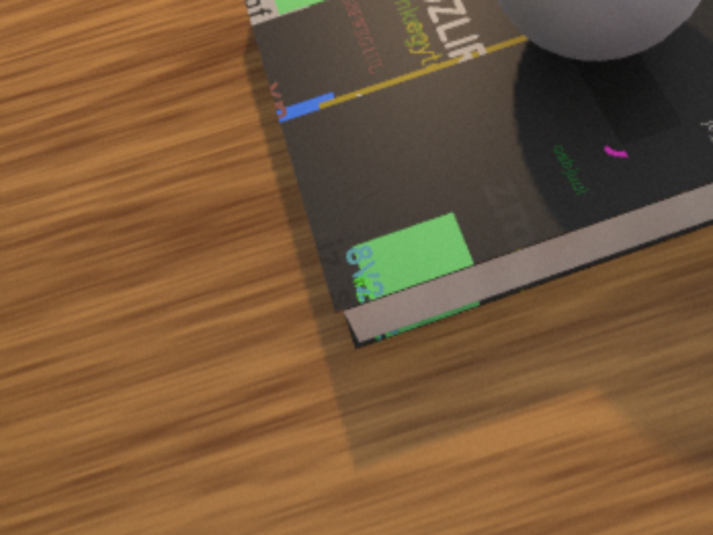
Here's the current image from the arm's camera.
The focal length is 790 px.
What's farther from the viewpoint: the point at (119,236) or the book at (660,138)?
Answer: the point at (119,236)
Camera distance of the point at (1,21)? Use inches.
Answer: 13.7 inches
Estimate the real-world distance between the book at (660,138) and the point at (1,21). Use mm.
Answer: 277 millimetres
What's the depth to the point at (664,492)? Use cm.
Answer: 20.6 centimetres
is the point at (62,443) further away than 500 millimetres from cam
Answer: nope
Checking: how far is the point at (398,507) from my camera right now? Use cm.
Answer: 21.9 centimetres
